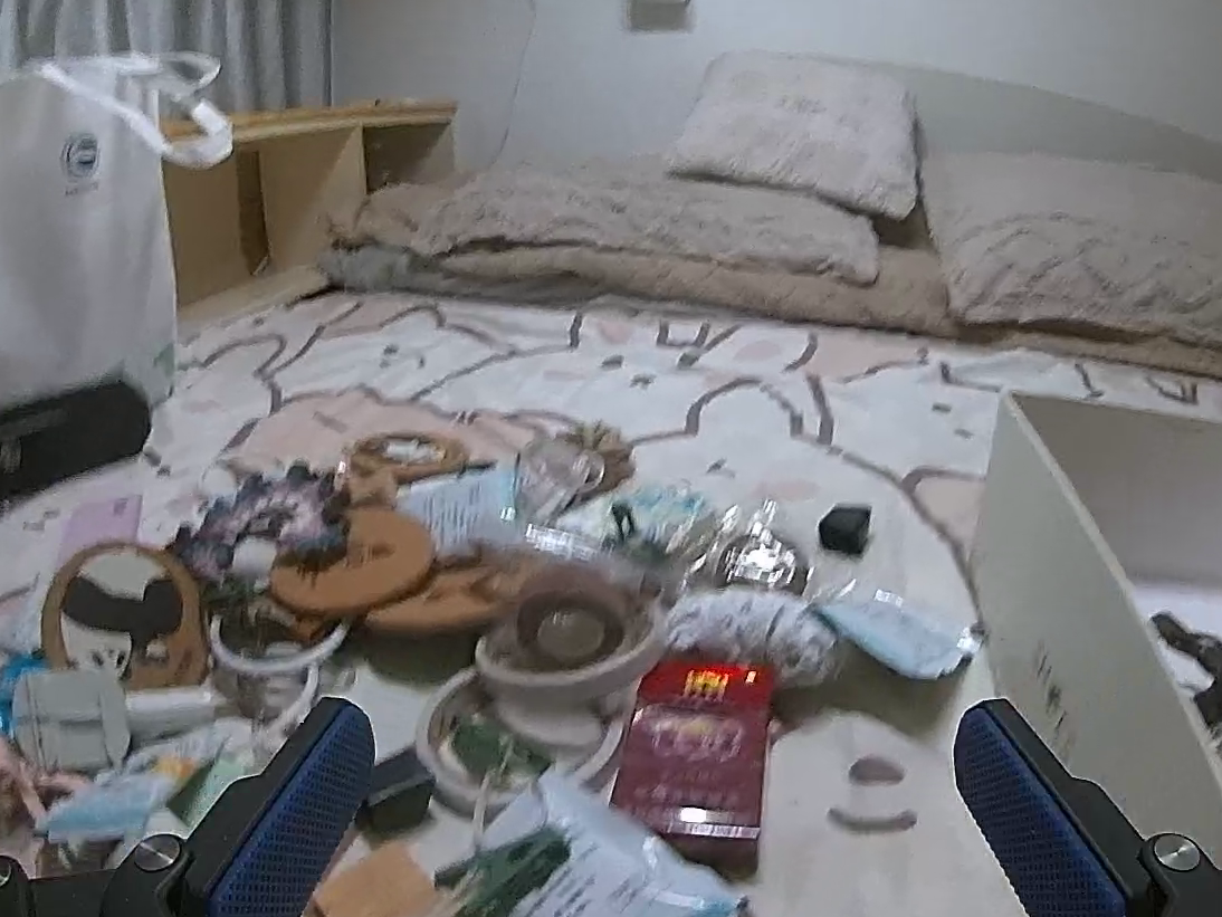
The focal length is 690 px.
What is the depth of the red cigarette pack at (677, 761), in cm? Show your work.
Physical size ≈ 5.5 cm
Edge pixels: (617, 755), (764, 772)
Apparent size = √((764 - 617)² + (772 - 755)²) = 148 px
Depth = focal length × physical size / apparent size = 690 × 5.5 / 148 = 25.6 cm
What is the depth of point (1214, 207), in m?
0.803
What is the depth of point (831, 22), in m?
1.007
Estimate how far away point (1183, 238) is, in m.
0.770
